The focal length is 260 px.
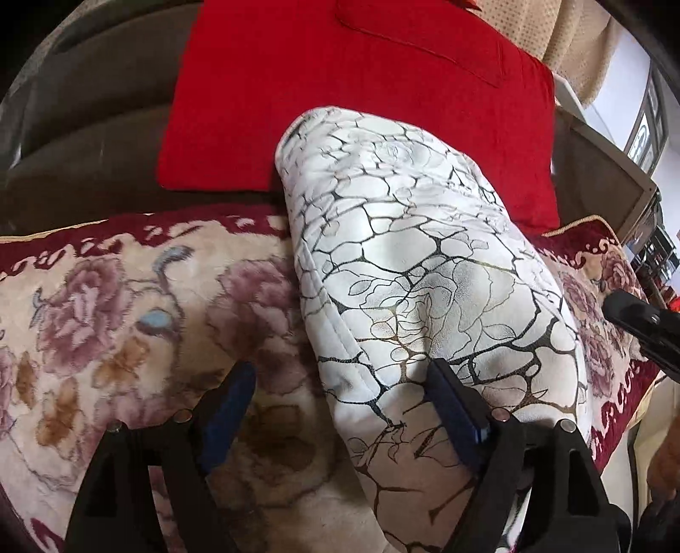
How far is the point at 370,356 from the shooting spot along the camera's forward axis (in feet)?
0.370

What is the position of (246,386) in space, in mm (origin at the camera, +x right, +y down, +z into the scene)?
(-37, 38, 95)

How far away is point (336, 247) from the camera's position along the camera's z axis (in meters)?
0.144

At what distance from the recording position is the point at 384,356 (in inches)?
4.42

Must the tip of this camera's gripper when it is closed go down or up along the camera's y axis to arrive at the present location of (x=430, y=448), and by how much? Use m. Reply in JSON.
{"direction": "down", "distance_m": 0.026}

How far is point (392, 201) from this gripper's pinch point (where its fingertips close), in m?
0.098

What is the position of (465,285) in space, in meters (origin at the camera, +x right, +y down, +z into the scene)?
(0.059, -0.003, 0.114)

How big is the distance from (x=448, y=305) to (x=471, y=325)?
1.5 cm

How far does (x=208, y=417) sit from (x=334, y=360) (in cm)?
6.2

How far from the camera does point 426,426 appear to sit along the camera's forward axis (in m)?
0.091

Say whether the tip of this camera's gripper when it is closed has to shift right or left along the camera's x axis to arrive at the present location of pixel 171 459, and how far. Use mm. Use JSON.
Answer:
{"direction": "left", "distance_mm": 44}

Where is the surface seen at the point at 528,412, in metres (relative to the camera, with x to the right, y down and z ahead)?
(0.072, 0.047, 0.072)

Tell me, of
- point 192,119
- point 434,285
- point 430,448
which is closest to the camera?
point 430,448

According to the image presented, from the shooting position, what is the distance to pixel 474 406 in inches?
2.87

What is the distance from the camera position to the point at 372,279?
133 mm

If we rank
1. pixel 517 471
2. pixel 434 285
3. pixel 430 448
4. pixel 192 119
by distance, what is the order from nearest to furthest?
pixel 517 471, pixel 430 448, pixel 434 285, pixel 192 119

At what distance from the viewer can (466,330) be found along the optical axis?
4.21 inches

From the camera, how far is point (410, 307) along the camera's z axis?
124mm

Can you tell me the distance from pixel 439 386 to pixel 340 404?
0.146ft

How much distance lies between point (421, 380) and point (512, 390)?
0.134 feet

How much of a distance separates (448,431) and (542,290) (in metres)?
0.082

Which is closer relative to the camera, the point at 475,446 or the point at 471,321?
the point at 475,446

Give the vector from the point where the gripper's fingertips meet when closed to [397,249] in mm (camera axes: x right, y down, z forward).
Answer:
(31, -57, 6)

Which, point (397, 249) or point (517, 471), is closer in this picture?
point (517, 471)

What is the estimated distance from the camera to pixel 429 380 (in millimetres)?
102

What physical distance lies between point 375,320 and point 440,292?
3.4cm

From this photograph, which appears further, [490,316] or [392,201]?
[392,201]
